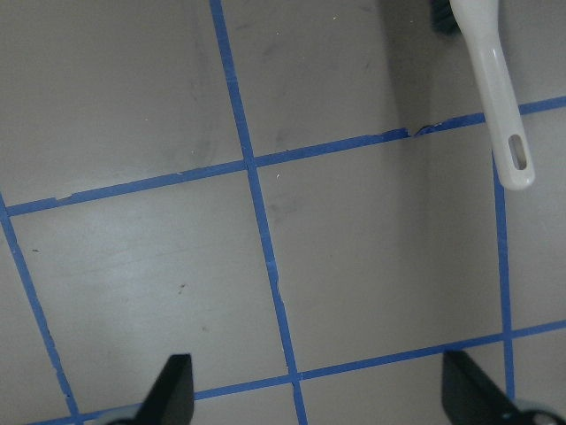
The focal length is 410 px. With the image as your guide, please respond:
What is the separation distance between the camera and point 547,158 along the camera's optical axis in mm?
402

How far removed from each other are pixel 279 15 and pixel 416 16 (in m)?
0.123

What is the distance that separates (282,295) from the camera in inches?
16.78

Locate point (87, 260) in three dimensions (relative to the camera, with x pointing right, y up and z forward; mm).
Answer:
(-200, -51, 408)

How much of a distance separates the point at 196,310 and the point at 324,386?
166mm

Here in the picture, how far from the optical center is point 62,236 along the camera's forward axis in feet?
1.317

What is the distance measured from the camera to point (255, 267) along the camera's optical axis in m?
0.418

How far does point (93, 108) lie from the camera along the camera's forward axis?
1.226 feet

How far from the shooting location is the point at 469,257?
424mm

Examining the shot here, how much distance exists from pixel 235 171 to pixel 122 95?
123 mm

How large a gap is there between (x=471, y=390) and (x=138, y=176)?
13.56 inches

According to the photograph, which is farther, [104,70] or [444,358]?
[104,70]

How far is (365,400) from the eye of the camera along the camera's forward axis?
46.1 centimetres

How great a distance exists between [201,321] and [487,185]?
324 mm

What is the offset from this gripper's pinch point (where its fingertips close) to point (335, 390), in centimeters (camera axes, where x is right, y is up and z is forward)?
(4.2, -14.1, 29.7)

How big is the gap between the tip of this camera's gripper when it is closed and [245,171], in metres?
0.258

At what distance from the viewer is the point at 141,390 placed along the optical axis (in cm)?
44.7

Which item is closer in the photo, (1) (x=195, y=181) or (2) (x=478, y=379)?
(2) (x=478, y=379)

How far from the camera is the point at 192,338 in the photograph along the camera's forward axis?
43.4 cm

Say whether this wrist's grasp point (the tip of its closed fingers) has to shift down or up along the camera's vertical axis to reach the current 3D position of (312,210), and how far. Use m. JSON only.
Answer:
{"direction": "up", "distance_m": 0.059}

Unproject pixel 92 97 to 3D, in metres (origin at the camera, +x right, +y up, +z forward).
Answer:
(-0.178, 0.102, 0.371)

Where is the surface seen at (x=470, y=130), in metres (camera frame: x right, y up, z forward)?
(0.175, 0.076, 0.393)

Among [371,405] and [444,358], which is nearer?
[444,358]

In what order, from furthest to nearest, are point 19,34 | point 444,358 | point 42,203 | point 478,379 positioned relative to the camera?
point 42,203 → point 19,34 → point 444,358 → point 478,379

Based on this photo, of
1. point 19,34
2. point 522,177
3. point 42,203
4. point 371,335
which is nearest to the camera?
point 522,177

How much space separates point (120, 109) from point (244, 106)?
0.113m

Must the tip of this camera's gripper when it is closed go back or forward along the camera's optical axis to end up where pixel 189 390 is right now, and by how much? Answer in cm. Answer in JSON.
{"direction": "back", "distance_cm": 1.9}
